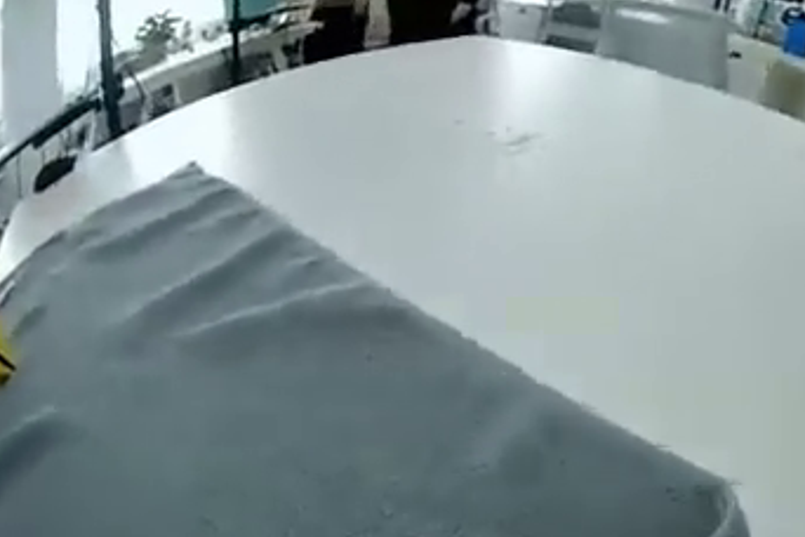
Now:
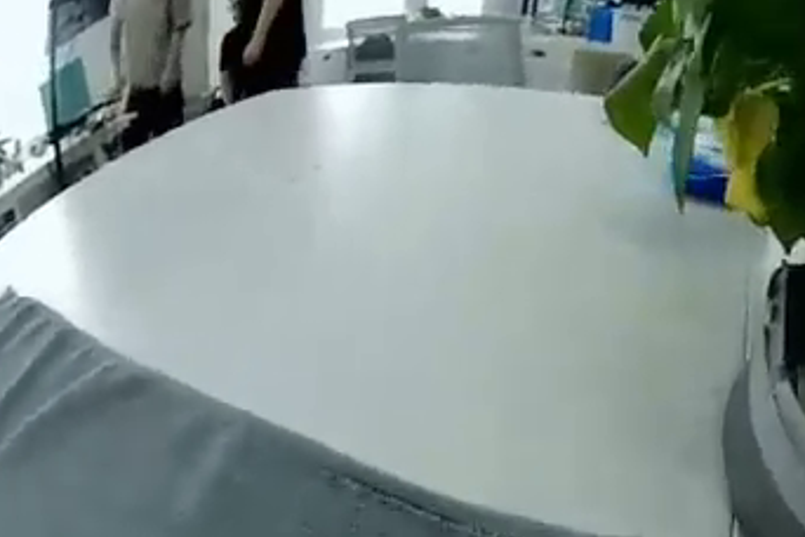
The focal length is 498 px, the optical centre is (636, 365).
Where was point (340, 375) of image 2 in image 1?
[636, 371]
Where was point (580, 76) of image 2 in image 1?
[774, 86]
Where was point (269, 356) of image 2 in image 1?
[556, 331]
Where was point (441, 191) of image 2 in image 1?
[693, 200]
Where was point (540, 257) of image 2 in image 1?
[796, 298]
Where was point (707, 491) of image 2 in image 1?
out of view
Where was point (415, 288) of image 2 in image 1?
[693, 300]
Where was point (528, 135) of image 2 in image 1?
[758, 156]
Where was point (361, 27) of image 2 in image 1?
out of view
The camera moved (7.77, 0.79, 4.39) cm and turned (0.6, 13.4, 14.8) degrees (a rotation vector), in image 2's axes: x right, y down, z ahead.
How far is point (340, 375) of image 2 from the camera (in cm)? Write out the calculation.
Match in image 1: (636, 371)
Lens distortion: too large to triangulate
Depth by eye ≈ 19.5 cm
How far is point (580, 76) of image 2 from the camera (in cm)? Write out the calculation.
Match in image 1: (774, 86)
Lens distortion: too large to triangulate
Depth by eye ≈ 245.0 cm
